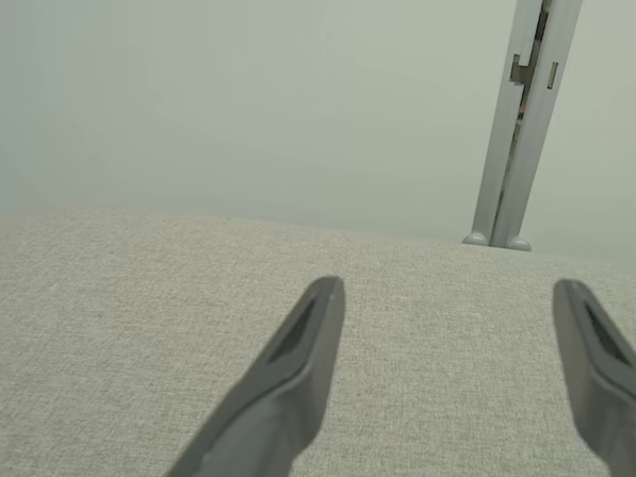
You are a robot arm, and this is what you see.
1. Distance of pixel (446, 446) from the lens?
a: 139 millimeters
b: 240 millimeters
b
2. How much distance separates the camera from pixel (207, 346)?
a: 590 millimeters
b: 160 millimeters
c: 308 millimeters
c
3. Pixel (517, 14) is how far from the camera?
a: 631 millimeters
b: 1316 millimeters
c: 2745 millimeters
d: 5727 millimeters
a
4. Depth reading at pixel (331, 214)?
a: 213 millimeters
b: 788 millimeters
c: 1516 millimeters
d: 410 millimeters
b
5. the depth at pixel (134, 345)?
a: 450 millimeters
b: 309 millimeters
b
